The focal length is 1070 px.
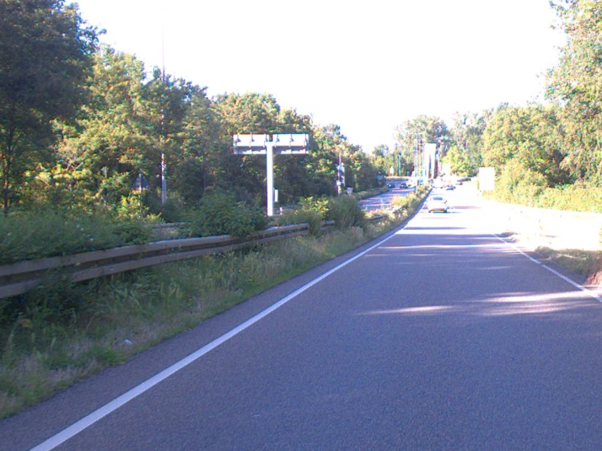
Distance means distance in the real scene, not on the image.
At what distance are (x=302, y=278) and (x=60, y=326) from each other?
10323 millimetres

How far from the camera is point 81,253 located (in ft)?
39.5

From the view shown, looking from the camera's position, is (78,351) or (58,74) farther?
(58,74)

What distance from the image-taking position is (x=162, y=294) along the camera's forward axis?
13.7 metres

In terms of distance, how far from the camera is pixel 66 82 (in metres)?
36.4

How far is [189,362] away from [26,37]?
26.4m

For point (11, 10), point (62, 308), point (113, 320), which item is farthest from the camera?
point (11, 10)

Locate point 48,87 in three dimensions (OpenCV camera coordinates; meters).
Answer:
(-7.49, -3.98, 33.36)

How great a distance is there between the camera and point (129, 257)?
563 inches

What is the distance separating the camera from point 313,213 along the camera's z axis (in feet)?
107

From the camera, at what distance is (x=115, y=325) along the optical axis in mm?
12433

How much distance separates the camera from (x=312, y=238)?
99.7 ft

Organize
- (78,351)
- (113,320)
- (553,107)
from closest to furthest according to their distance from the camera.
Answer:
(78,351), (113,320), (553,107)

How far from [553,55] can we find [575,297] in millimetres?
11919

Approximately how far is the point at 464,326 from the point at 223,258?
23.4 ft

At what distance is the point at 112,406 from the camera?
8.25 metres

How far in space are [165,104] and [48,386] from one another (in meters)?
46.6

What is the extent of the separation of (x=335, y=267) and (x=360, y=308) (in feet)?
32.2

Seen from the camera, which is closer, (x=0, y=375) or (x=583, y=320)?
(x=0, y=375)

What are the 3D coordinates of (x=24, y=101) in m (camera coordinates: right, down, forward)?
(-8.18, -3.56, 33.40)

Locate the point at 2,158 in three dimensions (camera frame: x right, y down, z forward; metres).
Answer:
(-10.50, -2.28, 39.86)

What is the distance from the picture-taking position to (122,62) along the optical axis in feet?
179

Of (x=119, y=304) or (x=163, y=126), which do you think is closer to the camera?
(x=119, y=304)
